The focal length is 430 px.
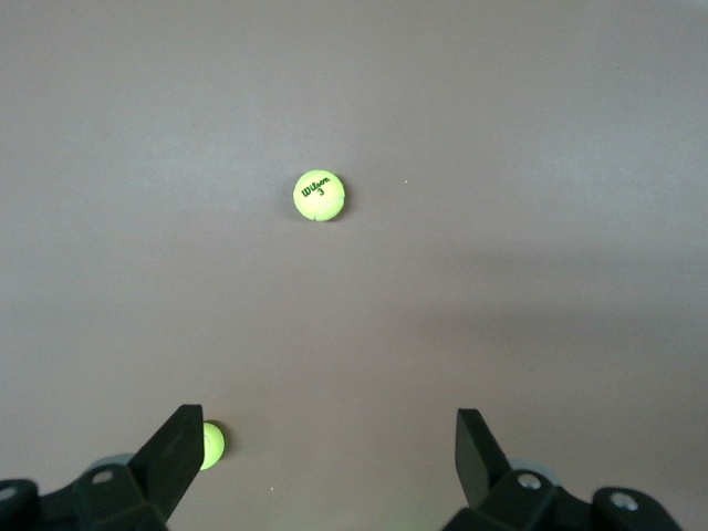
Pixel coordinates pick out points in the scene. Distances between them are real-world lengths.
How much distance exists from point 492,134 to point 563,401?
1.344ft

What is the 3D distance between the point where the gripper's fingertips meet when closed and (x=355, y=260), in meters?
0.467

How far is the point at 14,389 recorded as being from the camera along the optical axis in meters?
0.674

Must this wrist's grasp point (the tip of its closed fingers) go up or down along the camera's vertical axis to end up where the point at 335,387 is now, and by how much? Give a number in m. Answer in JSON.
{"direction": "down", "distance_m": 0.117}

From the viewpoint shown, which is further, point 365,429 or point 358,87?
point 365,429

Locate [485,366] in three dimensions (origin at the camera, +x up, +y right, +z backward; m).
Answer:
(-0.145, 0.191, -0.641)

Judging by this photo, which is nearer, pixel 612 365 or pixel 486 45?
pixel 486 45

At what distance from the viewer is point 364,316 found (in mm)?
637

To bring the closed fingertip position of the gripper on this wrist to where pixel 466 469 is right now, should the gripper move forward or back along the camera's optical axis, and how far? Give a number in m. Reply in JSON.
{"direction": "back", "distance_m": 0.024}

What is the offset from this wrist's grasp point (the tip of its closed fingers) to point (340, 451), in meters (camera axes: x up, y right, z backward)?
(-0.223, -0.017, -0.507)

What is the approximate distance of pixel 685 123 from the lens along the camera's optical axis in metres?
0.582

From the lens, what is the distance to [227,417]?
2.200 ft

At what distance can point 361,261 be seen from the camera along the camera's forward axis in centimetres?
62.5

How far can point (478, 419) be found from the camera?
148 mm

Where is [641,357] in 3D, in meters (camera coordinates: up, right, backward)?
(-0.130, 0.422, -0.632)

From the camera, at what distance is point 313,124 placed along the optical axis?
1.963 ft

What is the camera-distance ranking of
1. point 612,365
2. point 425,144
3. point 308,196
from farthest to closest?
point 612,365 → point 425,144 → point 308,196

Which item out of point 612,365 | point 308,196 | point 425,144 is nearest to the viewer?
point 308,196

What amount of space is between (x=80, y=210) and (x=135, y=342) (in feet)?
0.696

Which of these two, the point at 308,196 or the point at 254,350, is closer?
the point at 308,196

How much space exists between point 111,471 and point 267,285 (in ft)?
1.746

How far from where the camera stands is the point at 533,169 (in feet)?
1.958

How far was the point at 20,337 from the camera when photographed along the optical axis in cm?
66.1

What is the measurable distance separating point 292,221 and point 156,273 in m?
0.221

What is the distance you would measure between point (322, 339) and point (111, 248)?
13.51 inches

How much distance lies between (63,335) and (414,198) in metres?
0.575

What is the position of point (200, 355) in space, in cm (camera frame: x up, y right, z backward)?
(-13.1, -24.0, -65.6)
